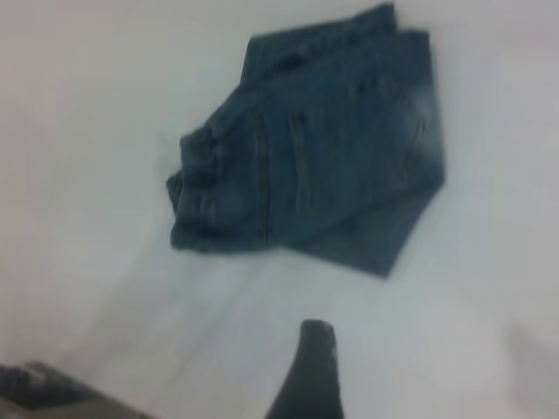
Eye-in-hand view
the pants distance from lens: 0.568 m.
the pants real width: 0.269 m.
